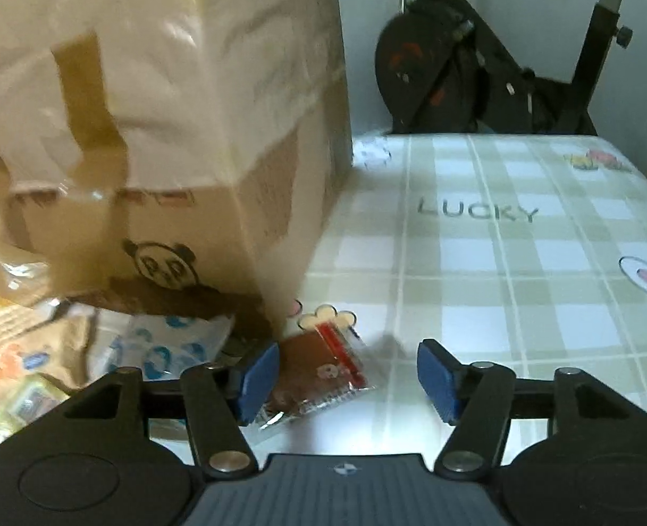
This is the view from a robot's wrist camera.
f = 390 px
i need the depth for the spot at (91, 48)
It's roughly 11.6 centimetres from the lens.
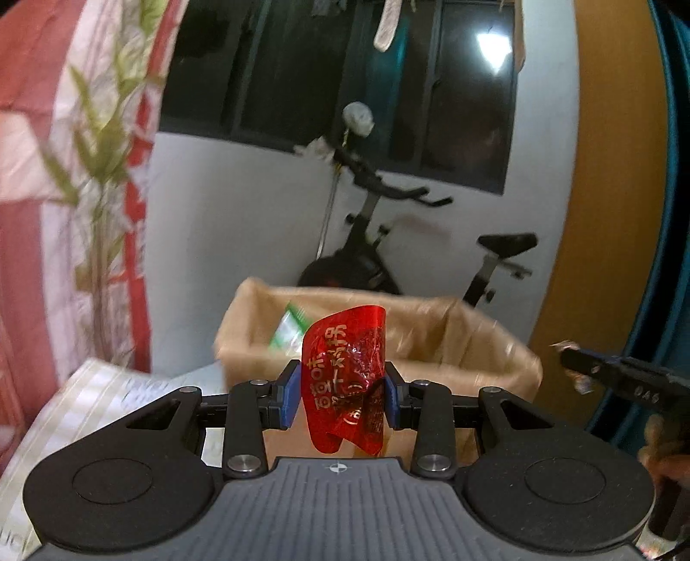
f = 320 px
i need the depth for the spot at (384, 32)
It's roughly 63.9 centimetres from the lens.
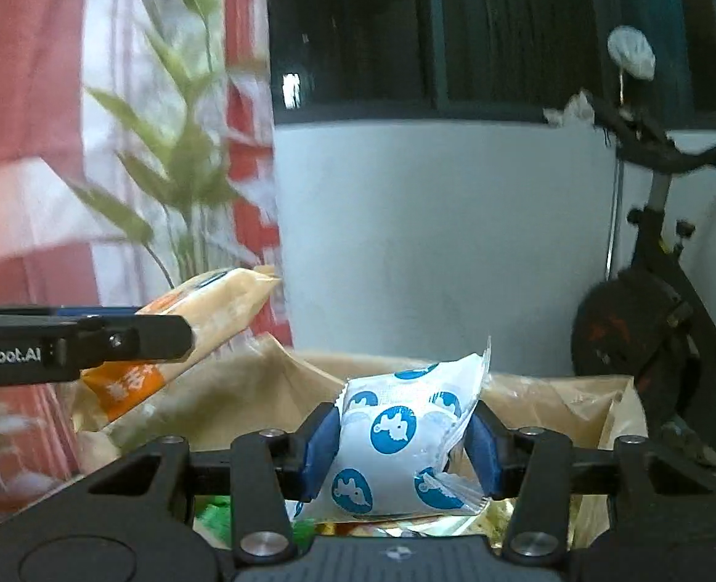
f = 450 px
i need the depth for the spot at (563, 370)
It's roughly 149.4 centimetres from the lens.
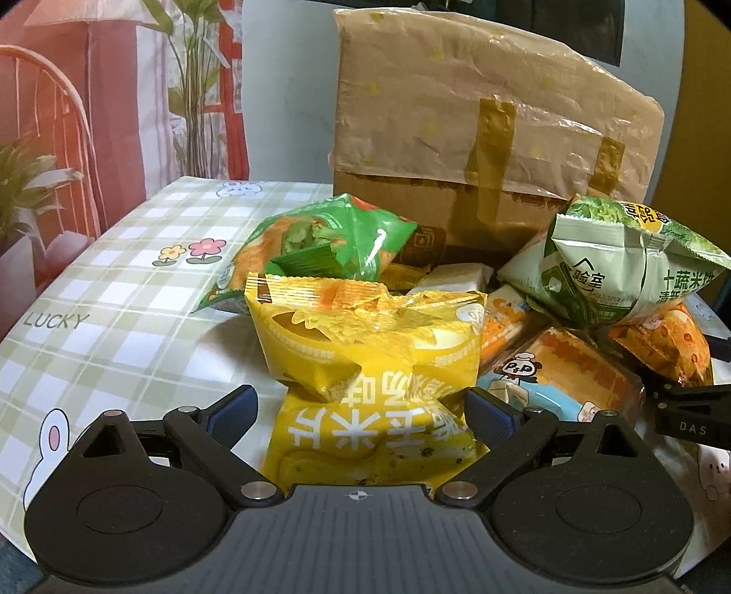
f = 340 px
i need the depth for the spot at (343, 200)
It's roughly 22.0 centimetres from the lens.
